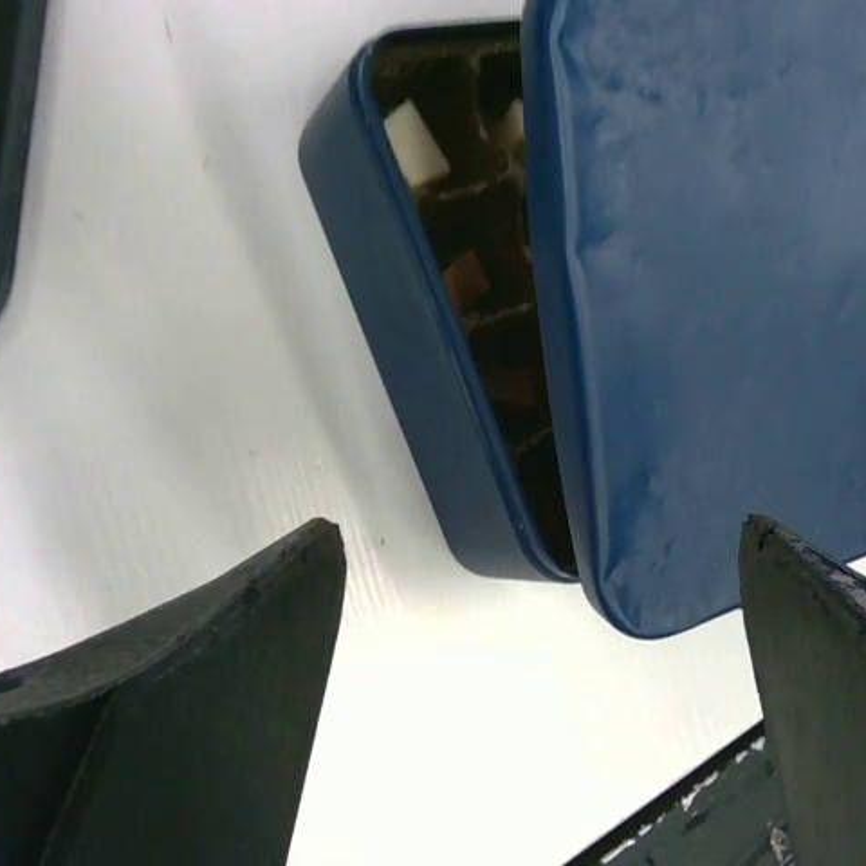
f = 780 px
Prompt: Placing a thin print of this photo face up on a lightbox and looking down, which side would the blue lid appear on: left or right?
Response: right

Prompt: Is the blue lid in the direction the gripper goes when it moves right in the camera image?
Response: yes

